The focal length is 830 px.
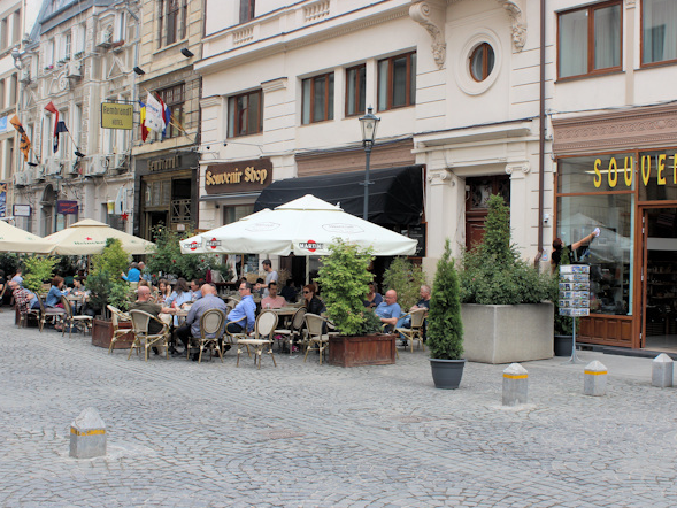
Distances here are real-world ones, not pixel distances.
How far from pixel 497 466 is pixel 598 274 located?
9.38 meters

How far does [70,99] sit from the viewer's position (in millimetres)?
38018

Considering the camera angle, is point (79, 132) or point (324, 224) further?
point (79, 132)

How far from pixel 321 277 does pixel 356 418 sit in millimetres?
4532

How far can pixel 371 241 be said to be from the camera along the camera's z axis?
15190 millimetres

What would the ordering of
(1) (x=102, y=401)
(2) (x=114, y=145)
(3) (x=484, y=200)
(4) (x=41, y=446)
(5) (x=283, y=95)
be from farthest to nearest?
(2) (x=114, y=145) > (5) (x=283, y=95) > (3) (x=484, y=200) > (1) (x=102, y=401) > (4) (x=41, y=446)

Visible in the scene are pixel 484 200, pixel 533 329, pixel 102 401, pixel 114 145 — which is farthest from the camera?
pixel 114 145

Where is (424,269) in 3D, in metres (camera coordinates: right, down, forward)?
(1.96, 0.35, 18.74)

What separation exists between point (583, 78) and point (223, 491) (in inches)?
471

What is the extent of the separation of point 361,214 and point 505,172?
369 centimetres

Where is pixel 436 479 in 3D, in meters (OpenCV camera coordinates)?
(0.77, 1.79, 6.56)

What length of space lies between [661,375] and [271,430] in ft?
18.6

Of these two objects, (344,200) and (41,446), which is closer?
(41,446)

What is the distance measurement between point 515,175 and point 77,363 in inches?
357

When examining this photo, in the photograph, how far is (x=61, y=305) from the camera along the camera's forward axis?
65.2 feet

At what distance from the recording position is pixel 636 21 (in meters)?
14.8

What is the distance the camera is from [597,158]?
50.6 feet

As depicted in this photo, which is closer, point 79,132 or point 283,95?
point 283,95

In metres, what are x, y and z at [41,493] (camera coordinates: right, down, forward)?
(-2.17, 1.76, 6.21)

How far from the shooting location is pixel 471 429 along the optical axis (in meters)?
8.43

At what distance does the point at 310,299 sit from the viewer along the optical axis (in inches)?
601

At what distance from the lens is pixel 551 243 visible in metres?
16.2

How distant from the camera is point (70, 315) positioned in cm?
1838
